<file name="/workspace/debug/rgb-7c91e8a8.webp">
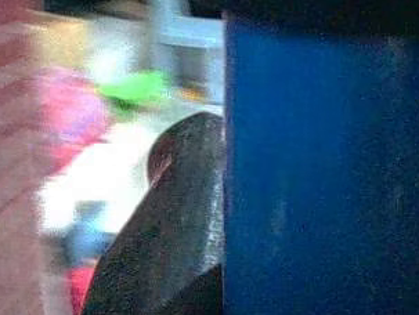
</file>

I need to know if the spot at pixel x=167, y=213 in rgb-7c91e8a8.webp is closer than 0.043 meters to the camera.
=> no
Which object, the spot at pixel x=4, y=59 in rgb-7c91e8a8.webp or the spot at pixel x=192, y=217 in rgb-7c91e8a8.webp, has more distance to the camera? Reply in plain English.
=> Looks like the spot at pixel x=4, y=59 in rgb-7c91e8a8.webp.
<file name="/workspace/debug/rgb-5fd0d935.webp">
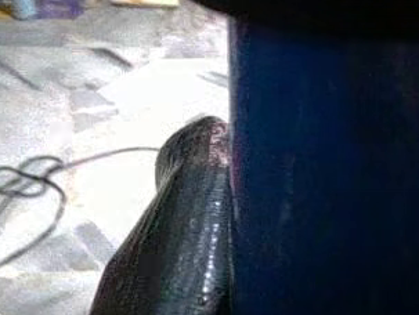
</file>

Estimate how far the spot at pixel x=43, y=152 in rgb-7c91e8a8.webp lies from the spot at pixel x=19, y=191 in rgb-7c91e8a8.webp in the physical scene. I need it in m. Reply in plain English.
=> The distance is about 0.067 meters.
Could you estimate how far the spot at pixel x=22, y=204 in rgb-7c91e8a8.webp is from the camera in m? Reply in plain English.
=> Looks like 0.807 meters.
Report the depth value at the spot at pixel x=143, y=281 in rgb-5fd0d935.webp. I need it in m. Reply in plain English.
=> Maybe 0.061 meters.
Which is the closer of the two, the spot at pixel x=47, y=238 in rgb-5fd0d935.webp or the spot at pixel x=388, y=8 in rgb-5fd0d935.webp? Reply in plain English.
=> the spot at pixel x=388, y=8 in rgb-5fd0d935.webp
